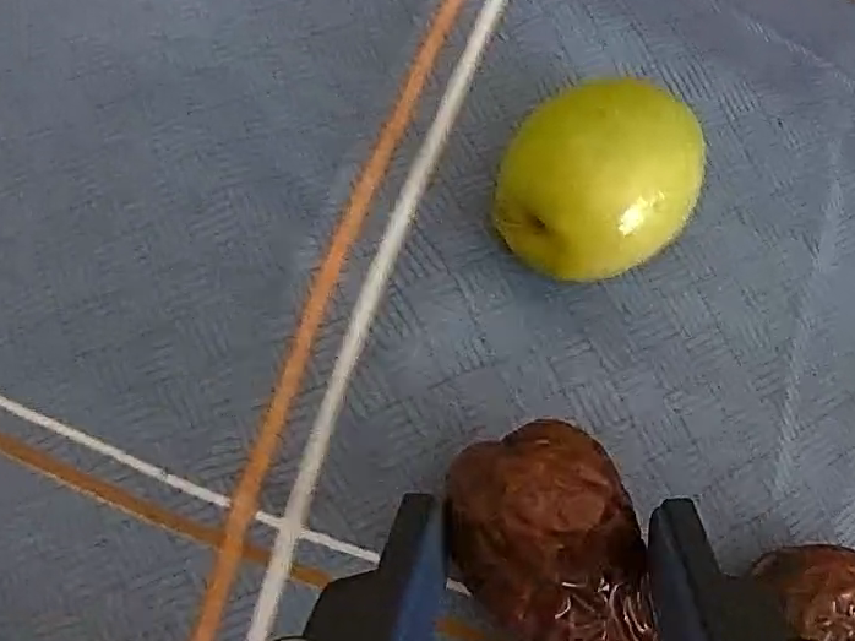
1. I'd like to know the width of the green fruit located at 603,166.
A: 7.2 inches B: 1.6 inches C: 3.4 inches D: 15.6 inches
B: 1.6 inches
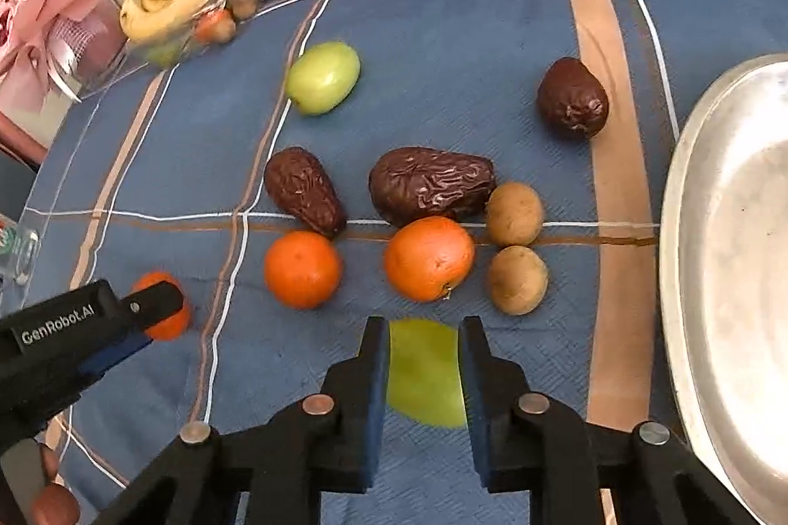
2. I'd like to know the width of the big orange located at 429,255.
A: 0.9 inches B: 1.4 inches
B: 1.4 inches
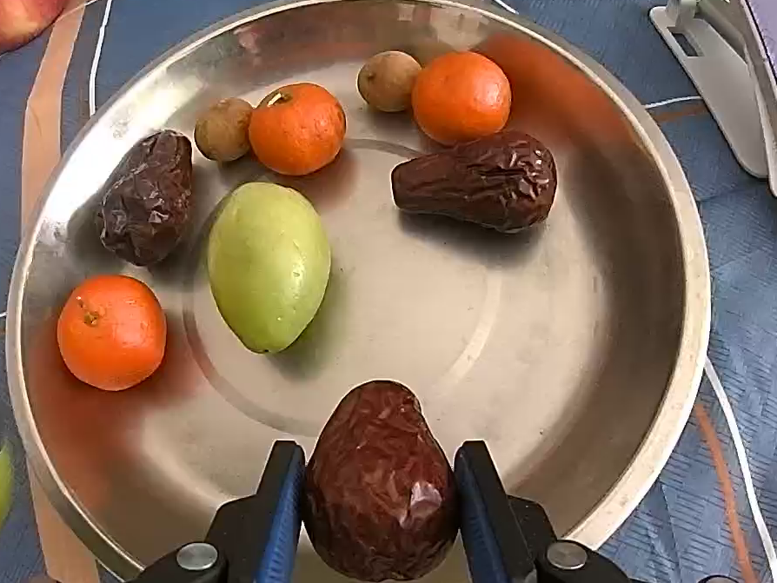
3. I'd like to know the width of the wrinkled brown date located at 378,505.
A: 1.3 inches B: 2.4 inches C: 4.6 inches D: 0.7 inches
A: 1.3 inches
